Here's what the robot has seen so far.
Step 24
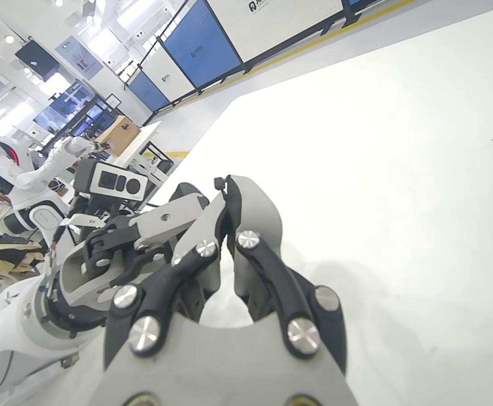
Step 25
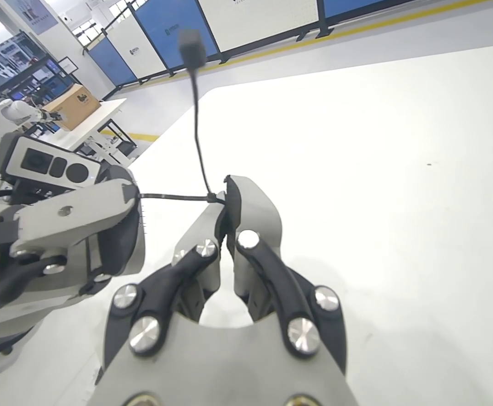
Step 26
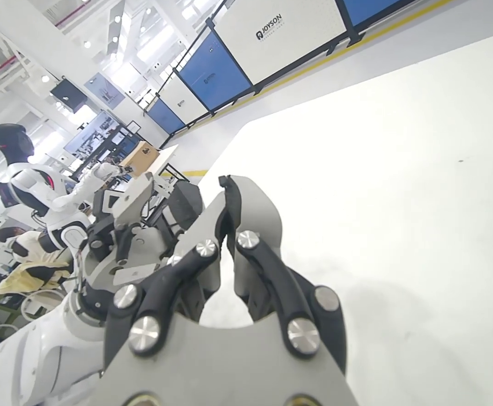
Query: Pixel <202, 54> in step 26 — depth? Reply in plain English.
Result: In camera coordinates, pixel <202, 54> in step 26 has a depth of 285.2 cm.
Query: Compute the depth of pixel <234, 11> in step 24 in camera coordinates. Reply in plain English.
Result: The camera is separated from pixel <234, 11> in step 24 by 222.2 cm.
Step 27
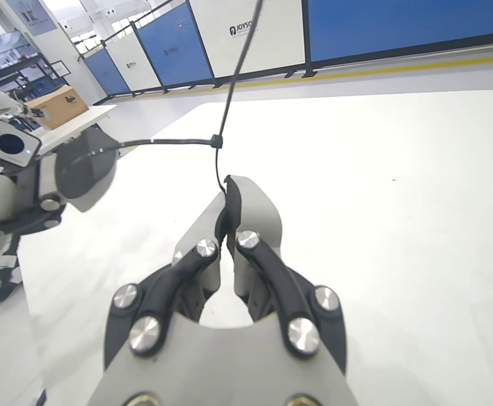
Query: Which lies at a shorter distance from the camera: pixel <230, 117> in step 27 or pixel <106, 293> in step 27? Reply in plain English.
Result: In the comparison between pixel <230, 117> in step 27 and pixel <106, 293> in step 27, the closer to the camera is pixel <106, 293> in step 27.
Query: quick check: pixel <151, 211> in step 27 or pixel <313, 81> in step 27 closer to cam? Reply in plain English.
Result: Measured from the camera, the closer of pixel <151, 211> in step 27 and pixel <313, 81> in step 27 is pixel <151, 211> in step 27.
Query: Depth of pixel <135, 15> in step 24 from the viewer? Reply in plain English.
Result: The picture puts pixel <135, 15> in step 24 at a depth of 389.3 cm.
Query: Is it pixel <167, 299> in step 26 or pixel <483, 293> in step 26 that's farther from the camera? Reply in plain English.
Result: Of the two, pixel <167, 299> in step 26 and pixel <483, 293> in step 26, the farther is pixel <483, 293> in step 26.
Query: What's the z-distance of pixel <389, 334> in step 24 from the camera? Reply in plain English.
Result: The picture puts pixel <389, 334> in step 24 at a depth of 15.5 cm.
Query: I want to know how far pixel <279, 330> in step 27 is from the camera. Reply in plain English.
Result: Measured from the camera, pixel <279, 330> in step 27 is 6.3 cm away.
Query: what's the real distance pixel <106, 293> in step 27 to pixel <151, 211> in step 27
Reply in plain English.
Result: The Euclidean distance from pixel <106, 293> in step 27 to pixel <151, 211> in step 27 measures 12.6 cm.
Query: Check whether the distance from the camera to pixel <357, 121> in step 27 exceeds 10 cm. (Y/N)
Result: Y
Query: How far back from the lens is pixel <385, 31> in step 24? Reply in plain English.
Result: Pixel <385, 31> in step 24 sits 149.9 cm from the camera.
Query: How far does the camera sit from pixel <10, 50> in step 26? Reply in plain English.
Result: In camera coordinates, pixel <10, 50> in step 26 has a depth of 314.4 cm.
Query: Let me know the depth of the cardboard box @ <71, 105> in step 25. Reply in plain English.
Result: The cardboard box @ <71, 105> in step 25 has a depth from the camera of 136.8 cm.
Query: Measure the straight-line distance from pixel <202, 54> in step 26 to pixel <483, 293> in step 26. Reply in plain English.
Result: A string stretched from pixel <202, 54> in step 26 to pixel <483, 293> in step 26 would measure 363.1 cm.
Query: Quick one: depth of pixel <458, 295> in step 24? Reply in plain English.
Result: Pixel <458, 295> in step 24 appears at a camera distance of 14.5 cm.
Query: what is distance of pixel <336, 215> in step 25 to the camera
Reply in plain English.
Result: Pixel <336, 215> in step 25 has a depth from the camera of 23.2 cm.
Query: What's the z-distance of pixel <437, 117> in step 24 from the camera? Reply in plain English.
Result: The camera depth at pixel <437, 117> in step 24 is 21.9 cm.
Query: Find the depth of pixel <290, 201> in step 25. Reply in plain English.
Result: Relative to the camera, pixel <290, 201> in step 25 sits at a depth of 26.8 cm.
